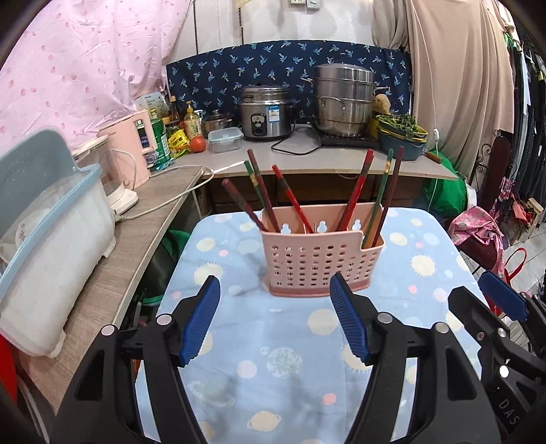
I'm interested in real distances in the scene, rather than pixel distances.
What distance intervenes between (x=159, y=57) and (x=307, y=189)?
1.05m

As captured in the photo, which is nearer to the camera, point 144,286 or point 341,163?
point 144,286

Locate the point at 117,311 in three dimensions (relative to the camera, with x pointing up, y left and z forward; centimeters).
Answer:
(-14.9, 25.9, 25.3)

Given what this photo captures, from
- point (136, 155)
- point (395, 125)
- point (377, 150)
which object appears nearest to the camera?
point (136, 155)

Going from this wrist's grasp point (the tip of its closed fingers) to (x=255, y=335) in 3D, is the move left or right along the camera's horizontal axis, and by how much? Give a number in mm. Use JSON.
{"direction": "left", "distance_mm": 28}

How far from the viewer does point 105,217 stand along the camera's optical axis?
325 mm

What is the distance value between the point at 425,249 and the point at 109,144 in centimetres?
88.6

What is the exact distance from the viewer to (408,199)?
34.12 inches

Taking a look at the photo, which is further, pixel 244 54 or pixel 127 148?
pixel 244 54

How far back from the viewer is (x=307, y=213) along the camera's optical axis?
1.045ft

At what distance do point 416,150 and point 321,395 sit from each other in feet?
2.94

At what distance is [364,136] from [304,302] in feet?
2.62

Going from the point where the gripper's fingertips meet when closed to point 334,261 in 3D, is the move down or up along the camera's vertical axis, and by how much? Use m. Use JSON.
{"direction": "down", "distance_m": 0.023}

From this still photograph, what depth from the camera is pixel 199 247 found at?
0.47 meters

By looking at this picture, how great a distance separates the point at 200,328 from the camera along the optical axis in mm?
79

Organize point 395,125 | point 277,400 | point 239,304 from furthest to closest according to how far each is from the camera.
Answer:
1. point 395,125
2. point 239,304
3. point 277,400

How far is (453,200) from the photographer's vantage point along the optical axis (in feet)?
2.53

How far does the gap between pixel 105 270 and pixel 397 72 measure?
1.49 meters

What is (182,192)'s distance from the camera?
1.787 ft

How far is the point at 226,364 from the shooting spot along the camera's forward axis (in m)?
0.26

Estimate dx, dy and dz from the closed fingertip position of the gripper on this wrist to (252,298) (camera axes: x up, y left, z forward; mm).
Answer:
(-102, 37, 222)

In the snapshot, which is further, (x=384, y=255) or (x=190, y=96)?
(x=190, y=96)

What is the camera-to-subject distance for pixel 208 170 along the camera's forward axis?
28.00 inches

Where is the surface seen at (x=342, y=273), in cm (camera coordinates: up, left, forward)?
(-8.2, -10.8, 31.2)

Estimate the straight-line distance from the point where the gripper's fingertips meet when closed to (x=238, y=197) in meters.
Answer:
0.12

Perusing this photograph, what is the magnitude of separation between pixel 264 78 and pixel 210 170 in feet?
2.23

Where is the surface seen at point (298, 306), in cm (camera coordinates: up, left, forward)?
(-14.4, -4.1, 33.3)
